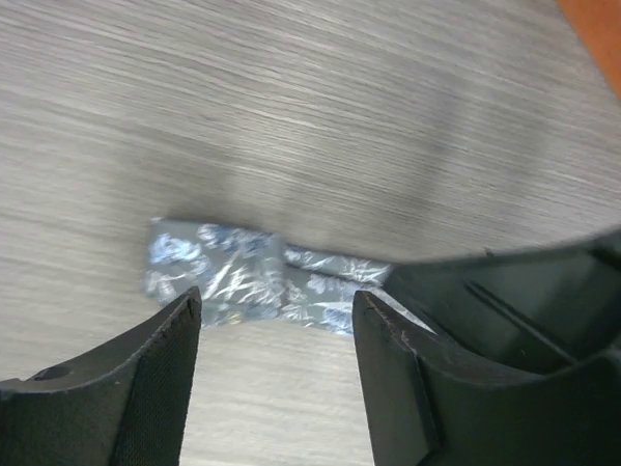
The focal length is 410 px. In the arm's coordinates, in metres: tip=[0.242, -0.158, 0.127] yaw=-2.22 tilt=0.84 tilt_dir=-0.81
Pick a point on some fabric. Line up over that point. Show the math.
Fabric: pixel (251, 275)
Where the gripper would land: (257, 279)
Error right in the picture ≈ -0.003 m
Error up in the picture ≈ 0.003 m
Picture right, in the arm's axes = (cos(yaw), sin(yaw)) = (cos(-2.22), sin(-2.22)) = (-0.605, -0.797)
Picture up, in the arm's axes = (-sin(yaw), cos(yaw)) = (0.797, -0.605)
Move = error right × picture right + error up × picture up = -0.003 × (-0.605, -0.797) + 0.003 × (0.797, -0.605) = (0.004, 0.001) m
Goal = tip + move = (0.242, -0.158) + (0.004, 0.001) = (0.246, -0.157) m
Distance to move = √(0.004² + 0.001²) = 0.004 m
Already lined up (within 0.02 m)? 0.004 < 0.02, so yes
